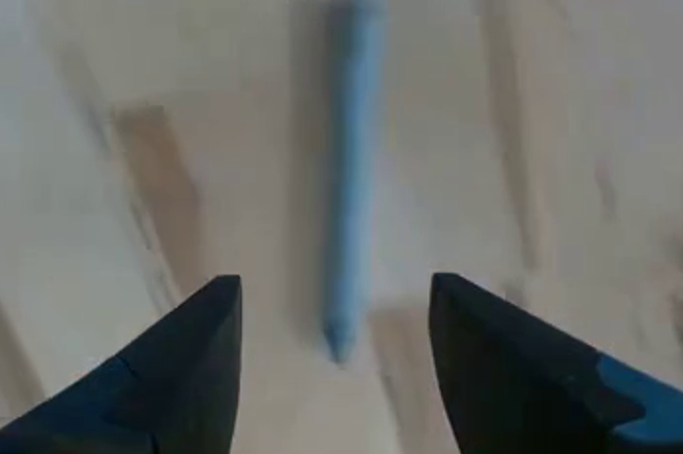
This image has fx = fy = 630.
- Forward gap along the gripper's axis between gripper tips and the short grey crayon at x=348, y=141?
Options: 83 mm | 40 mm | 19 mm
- 40 mm
